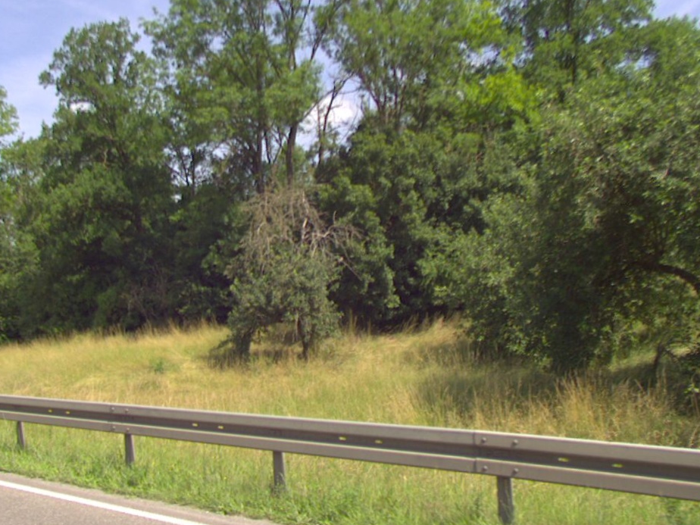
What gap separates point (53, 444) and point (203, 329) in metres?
28.3

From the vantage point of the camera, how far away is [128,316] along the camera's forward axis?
45.3 metres

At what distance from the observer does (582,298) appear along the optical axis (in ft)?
56.1

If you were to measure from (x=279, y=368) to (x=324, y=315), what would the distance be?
11.8 ft

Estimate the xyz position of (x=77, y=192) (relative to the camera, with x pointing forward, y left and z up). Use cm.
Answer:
(4534, 1685, 429)

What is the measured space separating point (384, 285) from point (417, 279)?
288 centimetres

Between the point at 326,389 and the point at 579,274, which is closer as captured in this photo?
the point at 579,274

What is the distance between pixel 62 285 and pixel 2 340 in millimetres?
7397

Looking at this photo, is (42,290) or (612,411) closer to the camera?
(612,411)

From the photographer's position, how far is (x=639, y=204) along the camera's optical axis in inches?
651

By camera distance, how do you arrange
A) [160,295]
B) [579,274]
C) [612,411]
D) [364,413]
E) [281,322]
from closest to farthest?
1. [612,411]
2. [579,274]
3. [364,413]
4. [281,322]
5. [160,295]

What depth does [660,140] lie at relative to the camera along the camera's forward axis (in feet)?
46.3

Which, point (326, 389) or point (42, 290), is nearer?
point (326, 389)

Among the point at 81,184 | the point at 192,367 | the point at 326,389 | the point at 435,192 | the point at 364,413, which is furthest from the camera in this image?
the point at 81,184

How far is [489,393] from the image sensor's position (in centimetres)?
1815

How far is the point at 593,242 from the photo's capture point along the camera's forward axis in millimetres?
16921

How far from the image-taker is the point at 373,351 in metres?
31.1

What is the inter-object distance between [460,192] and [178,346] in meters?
14.6

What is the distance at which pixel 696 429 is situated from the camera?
586 inches

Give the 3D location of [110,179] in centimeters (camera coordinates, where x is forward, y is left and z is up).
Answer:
(4783, 1554, 529)

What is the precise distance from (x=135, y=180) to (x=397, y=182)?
2013cm

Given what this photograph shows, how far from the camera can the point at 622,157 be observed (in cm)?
1479

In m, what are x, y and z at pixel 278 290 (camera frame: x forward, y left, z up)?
(27.87, 2.65, -0.99)
